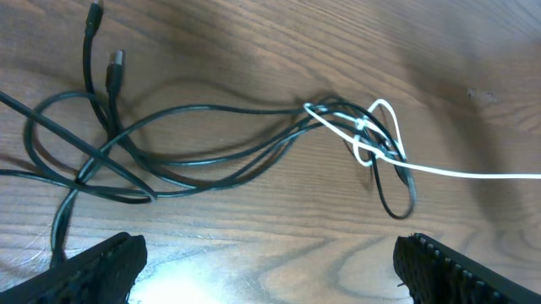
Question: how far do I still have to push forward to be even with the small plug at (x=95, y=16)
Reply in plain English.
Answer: Measured along the approach axis, the fingertips are short of the small plug at (x=95, y=16) by 18.1 cm.

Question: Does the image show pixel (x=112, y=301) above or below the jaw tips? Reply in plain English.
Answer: Pixel (x=112, y=301) appears below the jaw tips in the image.

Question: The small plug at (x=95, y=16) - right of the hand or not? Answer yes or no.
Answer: No.

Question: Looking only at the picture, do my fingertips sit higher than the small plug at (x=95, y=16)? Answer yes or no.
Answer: No.

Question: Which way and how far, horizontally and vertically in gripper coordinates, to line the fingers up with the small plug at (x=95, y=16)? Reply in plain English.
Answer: The sideways and vertical offset from the gripper's axis to the small plug at (x=95, y=16) is 14.7 cm to the left and 7.5 cm up.

